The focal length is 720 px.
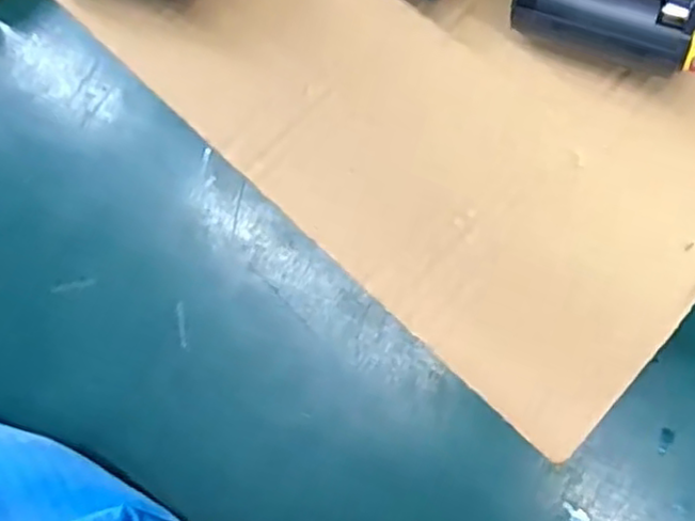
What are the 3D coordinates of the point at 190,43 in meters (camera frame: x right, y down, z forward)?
(-0.060, -0.085, 0.292)

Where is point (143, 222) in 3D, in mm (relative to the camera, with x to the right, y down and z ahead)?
(-90, -18, 345)

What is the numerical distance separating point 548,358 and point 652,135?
3.78 inches

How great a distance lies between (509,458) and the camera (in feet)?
0.969

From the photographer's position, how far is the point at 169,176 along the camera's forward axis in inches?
13.62

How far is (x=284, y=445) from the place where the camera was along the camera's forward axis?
317 mm

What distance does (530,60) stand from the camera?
0.273m

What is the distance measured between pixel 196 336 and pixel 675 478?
213 mm

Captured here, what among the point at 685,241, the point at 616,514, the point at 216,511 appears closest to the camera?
the point at 685,241

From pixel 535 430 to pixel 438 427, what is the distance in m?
0.066

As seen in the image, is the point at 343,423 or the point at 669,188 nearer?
the point at 669,188

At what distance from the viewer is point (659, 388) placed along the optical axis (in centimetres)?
28.6

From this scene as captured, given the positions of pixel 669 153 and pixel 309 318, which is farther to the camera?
pixel 309 318

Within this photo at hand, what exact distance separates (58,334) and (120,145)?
9.0 cm

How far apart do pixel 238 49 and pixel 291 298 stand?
0.107 m

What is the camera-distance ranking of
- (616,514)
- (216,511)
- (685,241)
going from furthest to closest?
(216,511) > (616,514) > (685,241)

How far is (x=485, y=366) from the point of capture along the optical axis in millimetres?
250

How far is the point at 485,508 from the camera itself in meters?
0.293

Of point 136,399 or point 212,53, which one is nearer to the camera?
point 212,53

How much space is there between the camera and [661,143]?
0.261 meters

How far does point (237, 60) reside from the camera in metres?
0.288

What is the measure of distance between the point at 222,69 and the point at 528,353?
6.28 inches

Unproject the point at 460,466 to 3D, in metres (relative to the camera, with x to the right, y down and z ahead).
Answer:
(0.048, 0.085, 0.299)
